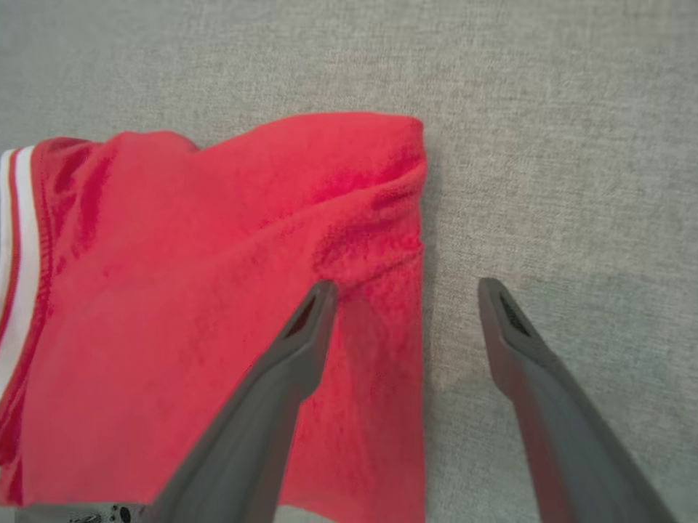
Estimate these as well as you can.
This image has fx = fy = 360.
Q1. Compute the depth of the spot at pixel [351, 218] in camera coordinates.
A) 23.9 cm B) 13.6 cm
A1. B) 13.6 cm

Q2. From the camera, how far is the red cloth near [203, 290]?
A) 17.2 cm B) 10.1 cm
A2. A) 17.2 cm

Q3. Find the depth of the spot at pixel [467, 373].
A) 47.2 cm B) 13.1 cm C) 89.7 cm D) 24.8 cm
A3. B) 13.1 cm

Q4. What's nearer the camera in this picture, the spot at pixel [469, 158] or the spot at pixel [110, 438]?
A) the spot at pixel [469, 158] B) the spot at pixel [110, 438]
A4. A) the spot at pixel [469, 158]

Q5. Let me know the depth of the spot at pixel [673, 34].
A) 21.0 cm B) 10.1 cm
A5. B) 10.1 cm

